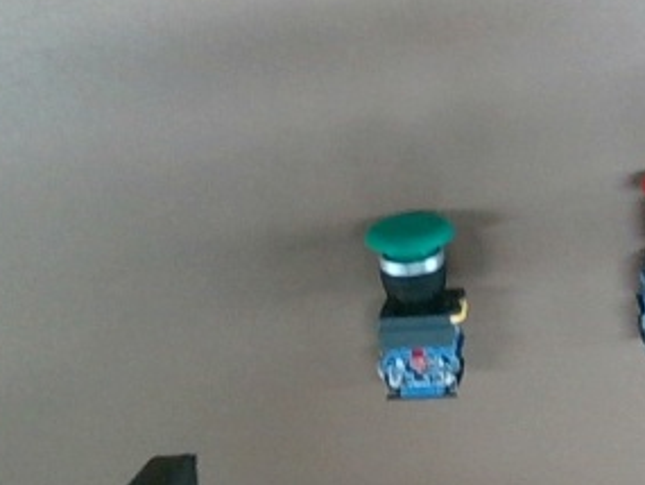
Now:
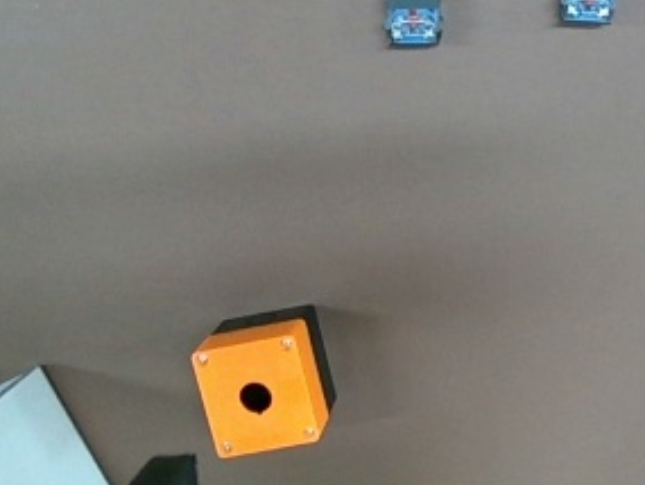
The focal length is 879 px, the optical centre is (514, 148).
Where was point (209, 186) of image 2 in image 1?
out of view
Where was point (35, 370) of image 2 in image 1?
out of view
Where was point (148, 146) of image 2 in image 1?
out of view
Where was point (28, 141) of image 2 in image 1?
out of view
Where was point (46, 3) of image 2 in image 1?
out of view
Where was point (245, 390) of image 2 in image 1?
out of view
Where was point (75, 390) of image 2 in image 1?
out of view
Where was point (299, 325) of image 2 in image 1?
out of view
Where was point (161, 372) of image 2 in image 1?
out of view
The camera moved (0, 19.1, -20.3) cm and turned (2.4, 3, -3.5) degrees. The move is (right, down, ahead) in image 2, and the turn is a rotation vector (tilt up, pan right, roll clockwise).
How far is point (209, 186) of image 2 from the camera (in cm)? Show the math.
Same point in image 1: out of view, so can't triangulate
Depth ≈ 62.5 cm
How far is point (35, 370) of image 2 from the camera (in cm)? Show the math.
Same point in image 1: out of view, so can't triangulate
Depth ≈ 63.4 cm
